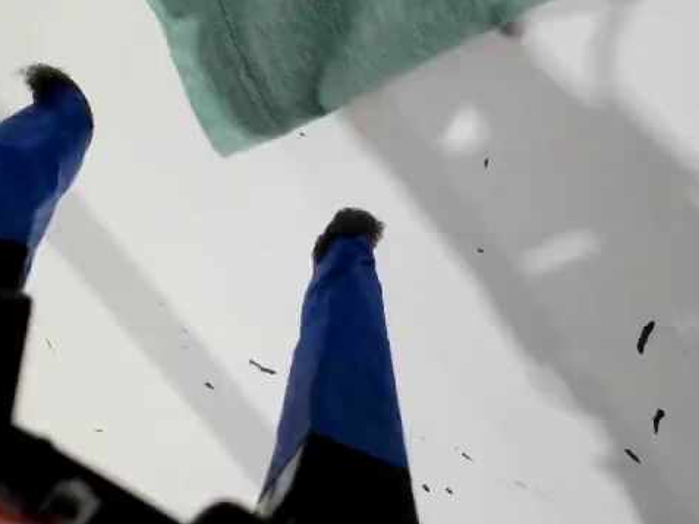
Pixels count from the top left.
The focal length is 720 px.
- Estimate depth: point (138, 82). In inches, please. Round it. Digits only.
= 8
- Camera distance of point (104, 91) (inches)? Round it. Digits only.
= 8
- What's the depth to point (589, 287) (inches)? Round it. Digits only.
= 8
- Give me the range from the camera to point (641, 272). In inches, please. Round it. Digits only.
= 7
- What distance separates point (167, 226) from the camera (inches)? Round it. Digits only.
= 9
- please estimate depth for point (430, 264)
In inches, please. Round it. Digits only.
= 8
